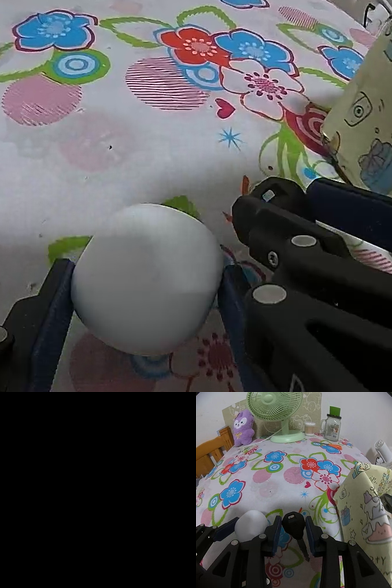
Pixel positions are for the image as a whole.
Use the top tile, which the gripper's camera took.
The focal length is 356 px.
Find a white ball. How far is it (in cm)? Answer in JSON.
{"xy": [148, 278], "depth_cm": 10.4}
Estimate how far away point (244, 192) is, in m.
0.187
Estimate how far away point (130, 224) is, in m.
0.115
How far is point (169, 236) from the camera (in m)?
0.112
